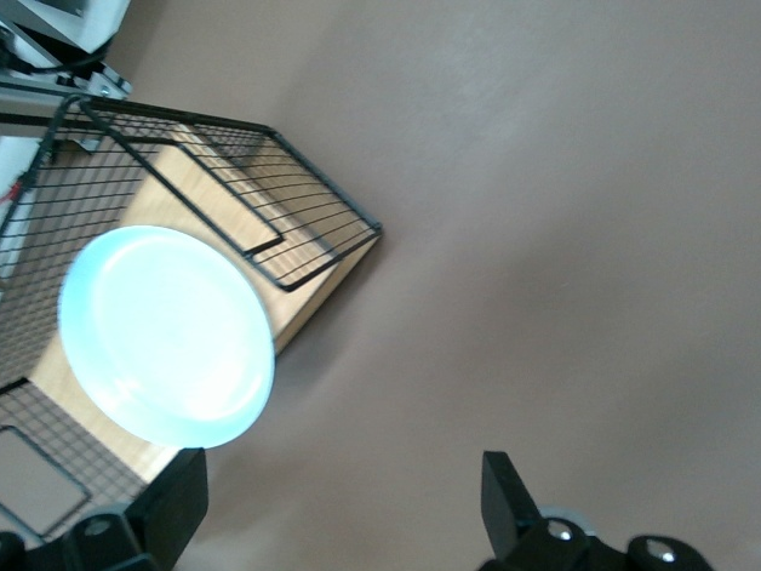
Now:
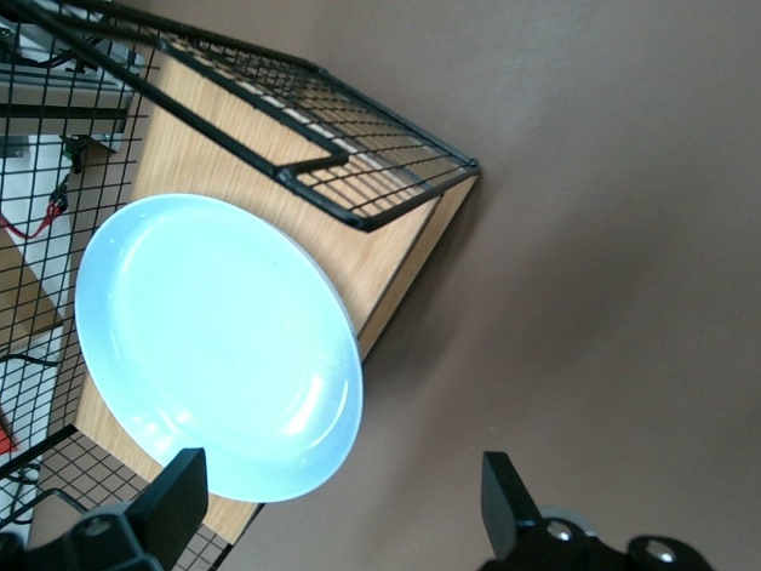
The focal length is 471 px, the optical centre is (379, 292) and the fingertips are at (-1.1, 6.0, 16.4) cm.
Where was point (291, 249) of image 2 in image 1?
[238, 279]
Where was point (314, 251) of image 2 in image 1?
[253, 281]
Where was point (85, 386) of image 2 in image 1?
[47, 349]
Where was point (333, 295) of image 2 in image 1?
[263, 311]
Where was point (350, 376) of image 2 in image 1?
[265, 367]
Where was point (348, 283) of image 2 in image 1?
[273, 305]
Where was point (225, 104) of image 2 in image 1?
[205, 183]
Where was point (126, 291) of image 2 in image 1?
[103, 289]
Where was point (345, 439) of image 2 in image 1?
[255, 409]
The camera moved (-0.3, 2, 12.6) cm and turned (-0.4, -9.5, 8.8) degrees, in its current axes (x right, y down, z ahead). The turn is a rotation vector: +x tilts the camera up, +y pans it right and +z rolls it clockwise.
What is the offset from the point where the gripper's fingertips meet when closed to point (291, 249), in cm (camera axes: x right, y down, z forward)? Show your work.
In image 1: (238, 279)
Lens distortion: small
With the camera's turn undone = (238, 279) rotated by (0.4, 9.5, -8.8) degrees = (319, 291)
Shift in y = 291 - 249 = 42 px
Pixels from centre = 291 - 292 = -1 px
Depth = (focal length × move down - pixels from centre × move ahead) / shift = (471 × 2 - (-1) × 12.6) / 42 = (942 - (-12.6)) / 42 = 954.6 / 42 = 22.7 cm
Right of the camera = (x - centre x) × depth / focal length = (291 - 379) × 22.7 / 471 = -4.2 cm
Down from the camera = (y - centre y) × depth / focal length = (249 - 292) × 22.7 / 471 = -2.1 cm
From the fingertips = (right, down, depth) - fingertips = (-4.2, -2.1, 22.7) - (-1.1, 6.0, 16.4) = (-3.1, -8.1, 6.3) cm
Between the fingers? no
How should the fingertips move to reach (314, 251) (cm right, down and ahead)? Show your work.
In image 1: (253, 281)
Lens distortion: small
With the camera's turn undone = (253, 281) rotated by (0.4, 9.5, -8.8) degrees = (333, 291)
Shift in y = 291 - 251 = 40 px
Pixels from centre = 291 - 292 = -1 px
Depth = (focal length × move down - pixels from centre × move ahead) / shift = (471 × 2 - (-1) × 12.6) / 40 = (942 - (-12.6)) / 40 = 954.6 / 40 = 23.9 cm
Right of the camera = (x - centre x) × depth / focal length = (314 - 379) × 23.9 / 471 = -3.3 cm
Down from the camera = (y - centre y) × depth / focal length = (251 - 292) × 23.9 / 471 = -2.1 cm
From the fingertips = (right, down, depth) - fingertips = (-3.3, -2.1, 23.9) - (-1.1, 6.0, 16.4) = (-2.2, -8.1, 7.5) cm
Between the fingers? no
